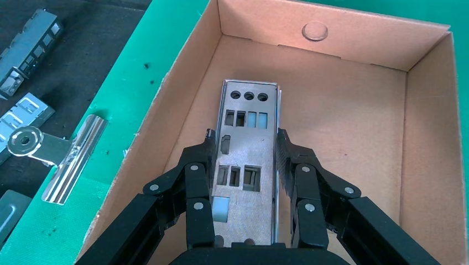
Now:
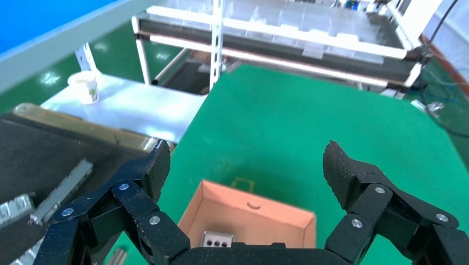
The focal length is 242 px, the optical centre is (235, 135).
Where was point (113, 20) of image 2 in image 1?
out of view
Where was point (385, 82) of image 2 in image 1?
out of view
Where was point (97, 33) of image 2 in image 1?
out of view
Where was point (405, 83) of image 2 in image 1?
out of view
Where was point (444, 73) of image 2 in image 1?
out of view
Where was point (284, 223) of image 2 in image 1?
[369, 64]
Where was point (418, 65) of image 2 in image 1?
out of view
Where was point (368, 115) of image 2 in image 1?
out of view
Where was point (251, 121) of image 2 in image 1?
out of view
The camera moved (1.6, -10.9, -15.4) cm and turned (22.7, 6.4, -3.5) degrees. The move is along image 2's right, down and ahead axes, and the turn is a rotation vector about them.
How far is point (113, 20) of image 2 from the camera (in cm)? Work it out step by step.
Match in image 1: out of view, so can't triangulate
Estimated depth ≈ 24.0 cm
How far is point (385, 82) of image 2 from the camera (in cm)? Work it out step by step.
Match in image 1: out of view, so can't triangulate
Estimated depth ≈ 85.0 cm
